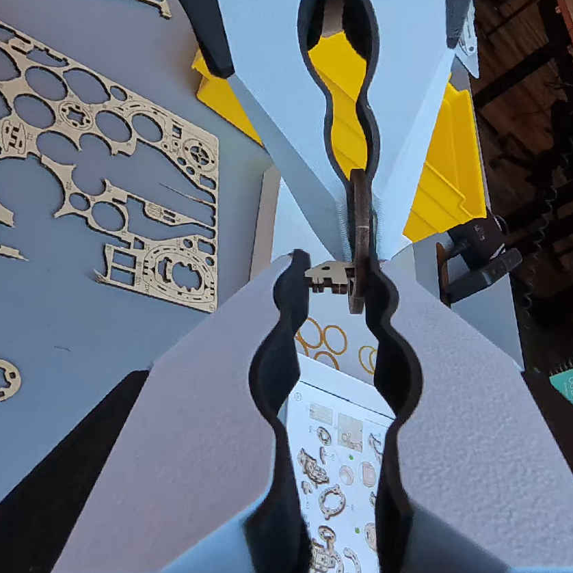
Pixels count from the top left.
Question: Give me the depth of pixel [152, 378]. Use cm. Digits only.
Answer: 9.5

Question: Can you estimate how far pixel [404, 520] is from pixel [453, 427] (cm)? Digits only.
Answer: 1.8

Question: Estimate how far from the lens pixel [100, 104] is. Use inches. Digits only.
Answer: 16.2

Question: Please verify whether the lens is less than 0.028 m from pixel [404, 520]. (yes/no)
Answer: no

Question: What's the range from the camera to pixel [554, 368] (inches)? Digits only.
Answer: 98.8

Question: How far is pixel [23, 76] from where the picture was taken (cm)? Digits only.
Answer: 37.8

